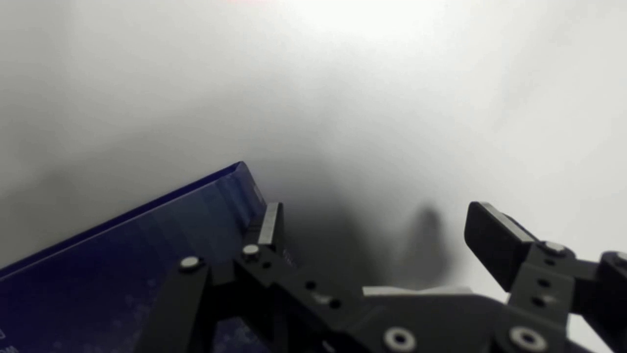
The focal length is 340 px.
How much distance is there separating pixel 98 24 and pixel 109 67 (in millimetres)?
20

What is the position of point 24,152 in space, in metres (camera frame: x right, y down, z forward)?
(-0.150, -0.012, 0.177)

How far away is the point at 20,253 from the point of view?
0.189m

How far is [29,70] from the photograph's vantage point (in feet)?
0.552

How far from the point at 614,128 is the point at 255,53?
0.196 m

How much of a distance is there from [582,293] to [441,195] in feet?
0.279

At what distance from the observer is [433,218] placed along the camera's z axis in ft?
0.623

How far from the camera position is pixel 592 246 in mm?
196

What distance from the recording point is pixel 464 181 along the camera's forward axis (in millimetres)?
186

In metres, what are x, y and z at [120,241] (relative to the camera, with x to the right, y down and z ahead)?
(-0.088, 0.031, 0.158)

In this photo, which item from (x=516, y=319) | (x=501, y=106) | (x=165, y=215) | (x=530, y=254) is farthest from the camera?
(x=501, y=106)

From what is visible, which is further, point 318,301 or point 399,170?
point 399,170

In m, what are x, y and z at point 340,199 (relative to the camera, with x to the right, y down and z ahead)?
(0.018, 0.013, 0.186)

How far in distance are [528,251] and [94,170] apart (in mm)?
205

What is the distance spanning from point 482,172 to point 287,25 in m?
0.130

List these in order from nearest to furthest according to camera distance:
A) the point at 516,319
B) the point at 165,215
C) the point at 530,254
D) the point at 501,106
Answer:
the point at 516,319 < the point at 530,254 < the point at 165,215 < the point at 501,106

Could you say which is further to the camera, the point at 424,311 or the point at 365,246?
the point at 365,246

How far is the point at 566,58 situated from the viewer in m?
0.174

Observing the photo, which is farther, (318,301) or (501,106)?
(501,106)

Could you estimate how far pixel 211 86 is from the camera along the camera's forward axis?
17.2cm

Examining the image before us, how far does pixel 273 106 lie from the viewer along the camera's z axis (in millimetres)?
175

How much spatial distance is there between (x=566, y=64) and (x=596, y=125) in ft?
0.125

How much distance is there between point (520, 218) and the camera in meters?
0.191
